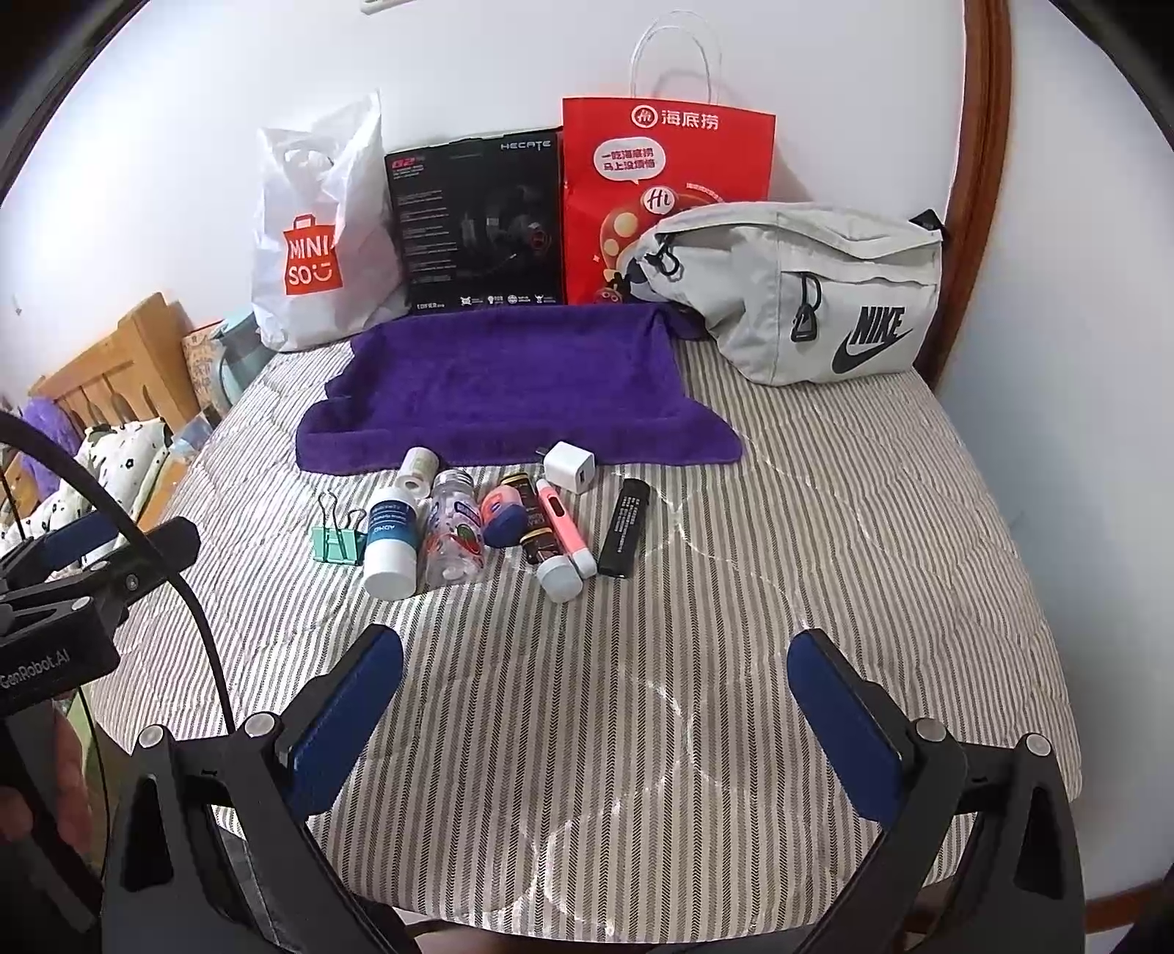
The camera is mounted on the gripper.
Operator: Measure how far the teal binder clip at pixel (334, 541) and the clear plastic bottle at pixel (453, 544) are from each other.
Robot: Around 10.8 cm.
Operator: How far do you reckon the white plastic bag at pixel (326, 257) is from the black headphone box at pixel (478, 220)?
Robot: 18.7 cm or so.
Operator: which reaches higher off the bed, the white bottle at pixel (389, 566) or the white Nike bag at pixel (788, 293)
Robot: The white Nike bag is taller.
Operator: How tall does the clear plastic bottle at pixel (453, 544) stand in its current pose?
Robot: It's 3.7 cm tall.
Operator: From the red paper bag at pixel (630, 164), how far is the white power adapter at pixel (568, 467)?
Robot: Just about 33.2 cm.
